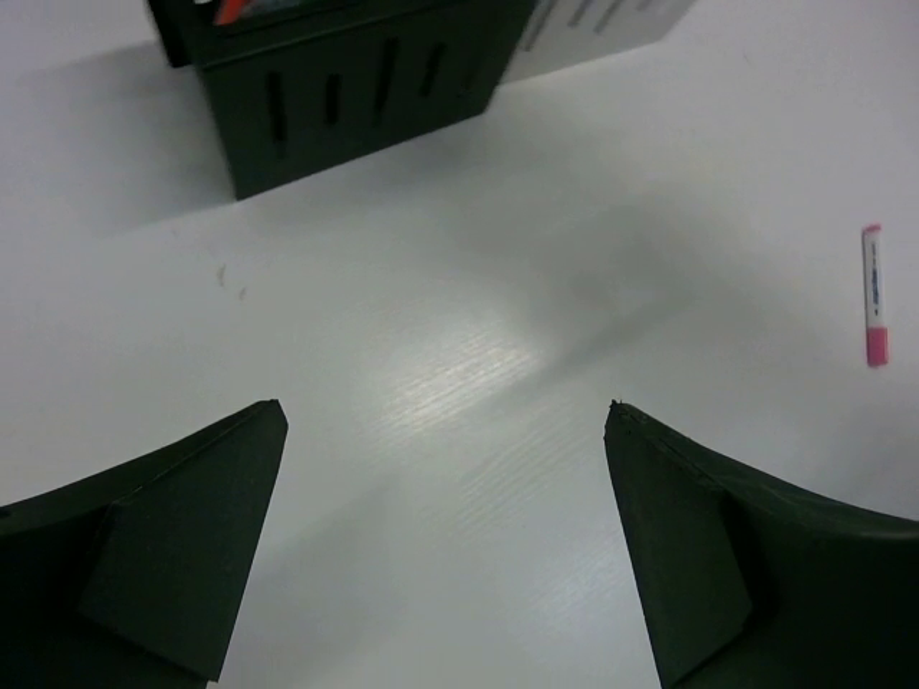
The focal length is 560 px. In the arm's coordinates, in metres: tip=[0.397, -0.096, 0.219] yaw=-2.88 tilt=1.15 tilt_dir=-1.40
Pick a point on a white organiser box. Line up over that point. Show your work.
White organiser box: pixel (569, 32)
Going straight down, the gripper lands at: (384, 464)
Error right in the image: about 0.115 m
Error up in the image: about 0.292 m
Image right, in the arm's axes = (cos(yaw), sin(yaw)) = (cos(-2.88), sin(-2.88)) = (-0.966, -0.259)
Image up, in the arm's axes = (-sin(yaw), cos(yaw)) = (0.259, -0.966)
Move = error right * image right + error up * image up = 0.115 * (-0.966, -0.259) + 0.292 * (0.259, -0.966) = (-0.035, -0.312) m
Target = tip + move = (0.397, -0.096) + (-0.035, -0.312) = (0.362, -0.408) m
Distance to move = sqrt((-0.035)^2 + (-0.312)^2) = 0.314 m
Lined up already (within 0.02 m)? 0.314 >= 0.02, so no
